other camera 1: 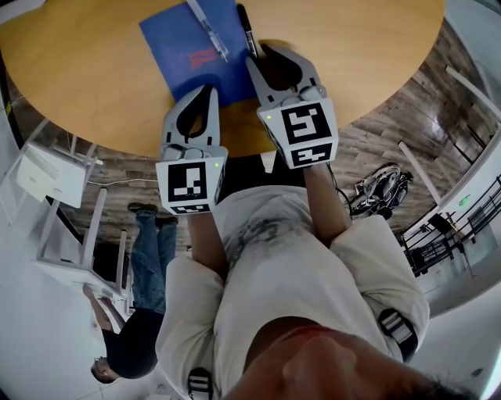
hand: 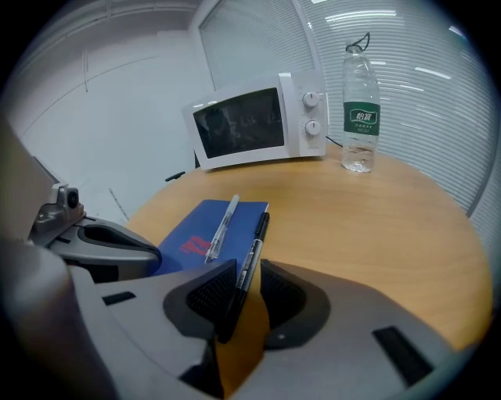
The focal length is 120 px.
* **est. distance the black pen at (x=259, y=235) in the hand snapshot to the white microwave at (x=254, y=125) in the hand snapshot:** 12.0 inches
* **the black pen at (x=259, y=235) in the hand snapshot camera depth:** 5.5 inches
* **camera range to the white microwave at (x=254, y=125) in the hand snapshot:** 12.0 inches
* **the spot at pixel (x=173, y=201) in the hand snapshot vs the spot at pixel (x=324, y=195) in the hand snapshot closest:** the spot at pixel (x=324, y=195) in the hand snapshot
